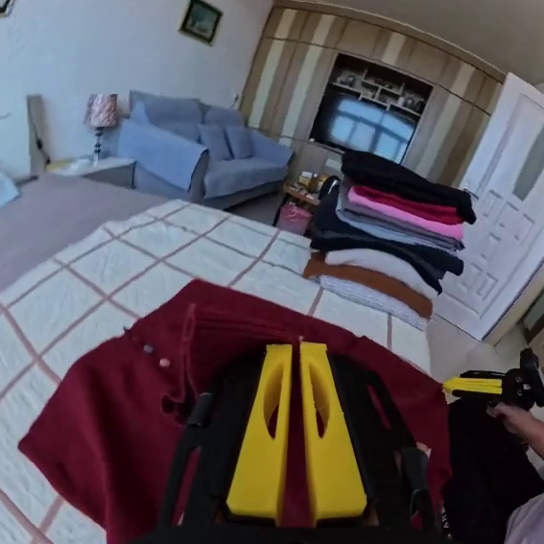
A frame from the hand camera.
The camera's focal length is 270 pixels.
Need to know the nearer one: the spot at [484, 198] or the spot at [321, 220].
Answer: spot at [321, 220]
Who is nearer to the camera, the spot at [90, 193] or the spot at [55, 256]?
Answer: spot at [55, 256]
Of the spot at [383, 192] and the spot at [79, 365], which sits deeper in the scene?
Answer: spot at [383, 192]
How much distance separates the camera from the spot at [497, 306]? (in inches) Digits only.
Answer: 81.8
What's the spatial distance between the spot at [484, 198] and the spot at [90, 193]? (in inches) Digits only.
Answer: 110.9
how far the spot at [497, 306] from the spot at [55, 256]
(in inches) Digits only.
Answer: 124.3
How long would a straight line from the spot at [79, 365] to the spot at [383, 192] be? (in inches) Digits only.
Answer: 28.6
